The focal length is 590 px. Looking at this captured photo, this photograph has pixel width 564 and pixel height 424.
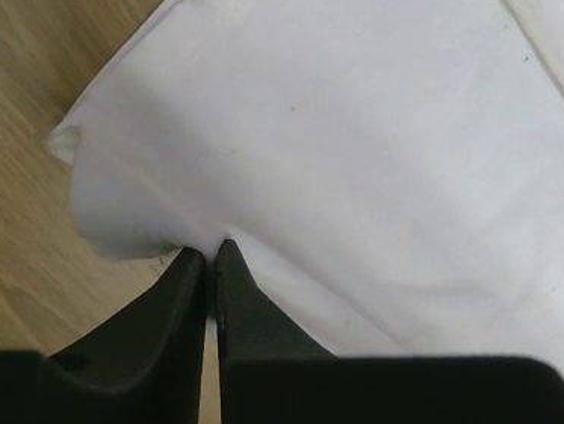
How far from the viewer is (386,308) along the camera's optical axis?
0.299 m

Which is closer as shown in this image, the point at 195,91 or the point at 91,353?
the point at 91,353

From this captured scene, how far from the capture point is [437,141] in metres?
0.270

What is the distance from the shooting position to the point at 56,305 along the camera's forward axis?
25.5cm

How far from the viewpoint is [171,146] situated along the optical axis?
0.232 m

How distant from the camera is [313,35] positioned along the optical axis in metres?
0.235

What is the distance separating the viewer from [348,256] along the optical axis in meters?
0.280

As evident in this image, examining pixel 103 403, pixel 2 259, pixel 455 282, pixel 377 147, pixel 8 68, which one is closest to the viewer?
pixel 103 403

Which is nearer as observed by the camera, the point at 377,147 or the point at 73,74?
the point at 73,74

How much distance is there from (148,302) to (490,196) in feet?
0.736

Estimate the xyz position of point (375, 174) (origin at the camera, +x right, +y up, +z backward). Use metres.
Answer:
(0.041, 0.017, -0.268)

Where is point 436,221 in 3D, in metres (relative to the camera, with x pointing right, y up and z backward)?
(0.073, -0.004, -0.287)

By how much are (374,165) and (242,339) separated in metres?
0.189

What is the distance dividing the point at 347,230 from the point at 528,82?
0.343 ft

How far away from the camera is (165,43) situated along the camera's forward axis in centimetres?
21.9

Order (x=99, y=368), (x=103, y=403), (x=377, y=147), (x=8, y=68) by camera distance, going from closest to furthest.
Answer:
1. (x=103, y=403)
2. (x=99, y=368)
3. (x=8, y=68)
4. (x=377, y=147)

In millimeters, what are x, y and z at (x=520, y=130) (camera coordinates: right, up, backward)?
(110, 38, -280)

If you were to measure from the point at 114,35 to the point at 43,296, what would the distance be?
0.116m

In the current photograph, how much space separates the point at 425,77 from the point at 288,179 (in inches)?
2.88

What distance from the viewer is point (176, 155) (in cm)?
23.5

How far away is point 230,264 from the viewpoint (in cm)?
12.8

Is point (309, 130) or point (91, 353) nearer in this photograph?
point (91, 353)

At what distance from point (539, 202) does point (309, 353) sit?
0.249 metres
